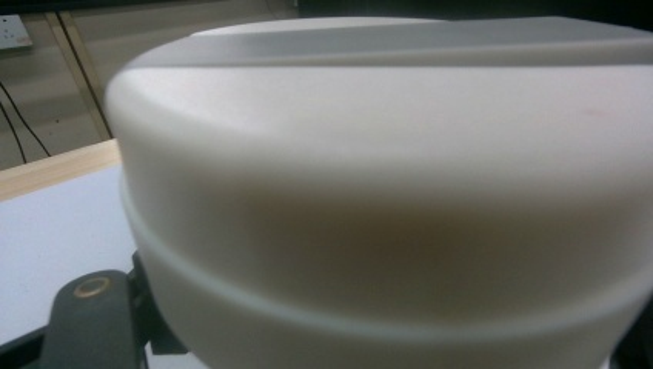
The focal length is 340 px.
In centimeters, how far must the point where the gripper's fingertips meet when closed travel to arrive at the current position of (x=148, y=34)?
140.4

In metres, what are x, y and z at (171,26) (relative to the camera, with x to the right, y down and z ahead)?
(-0.588, -0.600, 1.258)

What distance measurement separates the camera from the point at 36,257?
0.177 meters

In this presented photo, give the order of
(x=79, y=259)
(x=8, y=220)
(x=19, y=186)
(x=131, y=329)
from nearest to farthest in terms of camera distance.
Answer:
(x=131, y=329), (x=79, y=259), (x=8, y=220), (x=19, y=186)

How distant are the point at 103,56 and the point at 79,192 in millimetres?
1196

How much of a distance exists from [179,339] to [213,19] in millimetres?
1529

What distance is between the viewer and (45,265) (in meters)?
0.172

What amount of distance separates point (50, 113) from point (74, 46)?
0.766ft

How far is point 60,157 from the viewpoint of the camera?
306mm

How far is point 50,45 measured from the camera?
104.0 cm

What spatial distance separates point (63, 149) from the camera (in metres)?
1.167

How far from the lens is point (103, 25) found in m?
1.119

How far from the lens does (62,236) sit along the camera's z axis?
0.189 meters

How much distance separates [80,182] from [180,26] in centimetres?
127.0

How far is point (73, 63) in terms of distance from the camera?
109.7 cm

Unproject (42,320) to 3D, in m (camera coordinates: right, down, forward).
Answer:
(-0.125, 0.060, 0.145)

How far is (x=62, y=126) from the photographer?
1141 mm

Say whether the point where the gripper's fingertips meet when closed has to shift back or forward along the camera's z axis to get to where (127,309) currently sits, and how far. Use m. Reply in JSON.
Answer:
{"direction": "back", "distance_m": 0.052}

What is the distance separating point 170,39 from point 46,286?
134.9 centimetres

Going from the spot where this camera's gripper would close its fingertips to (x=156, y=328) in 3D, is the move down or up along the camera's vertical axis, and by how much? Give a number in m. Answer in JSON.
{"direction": "down", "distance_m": 0.024}

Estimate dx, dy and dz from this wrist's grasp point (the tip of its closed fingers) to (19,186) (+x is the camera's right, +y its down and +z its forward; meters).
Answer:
(-0.258, -0.006, 0.155)

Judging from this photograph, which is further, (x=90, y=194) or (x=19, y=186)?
(x=19, y=186)

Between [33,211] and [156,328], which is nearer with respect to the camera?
[156,328]

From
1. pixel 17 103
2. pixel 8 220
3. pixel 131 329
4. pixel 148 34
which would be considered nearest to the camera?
pixel 131 329

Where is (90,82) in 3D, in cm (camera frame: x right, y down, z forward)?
(-82.1, -35.7, 115.0)

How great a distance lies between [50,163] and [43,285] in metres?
0.188

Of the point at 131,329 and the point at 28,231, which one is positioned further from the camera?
the point at 28,231
